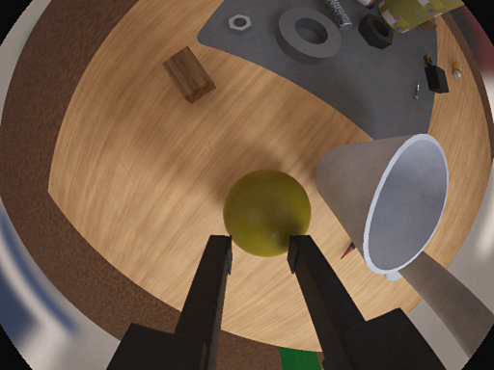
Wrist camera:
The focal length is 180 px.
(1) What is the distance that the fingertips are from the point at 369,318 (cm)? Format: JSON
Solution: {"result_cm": 39.0}
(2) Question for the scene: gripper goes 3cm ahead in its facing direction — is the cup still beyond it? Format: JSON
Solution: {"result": false}
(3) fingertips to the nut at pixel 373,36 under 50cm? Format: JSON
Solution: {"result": true}
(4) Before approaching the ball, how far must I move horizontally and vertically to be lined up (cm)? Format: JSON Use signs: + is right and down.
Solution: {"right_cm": 0.3, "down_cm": -2.3}
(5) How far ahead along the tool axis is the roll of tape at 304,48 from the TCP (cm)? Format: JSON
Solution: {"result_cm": 4.1}
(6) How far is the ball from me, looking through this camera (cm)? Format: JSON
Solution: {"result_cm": 9.9}
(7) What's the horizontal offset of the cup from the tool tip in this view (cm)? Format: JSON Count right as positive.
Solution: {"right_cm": 12.0}
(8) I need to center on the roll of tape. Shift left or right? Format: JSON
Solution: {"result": "right"}
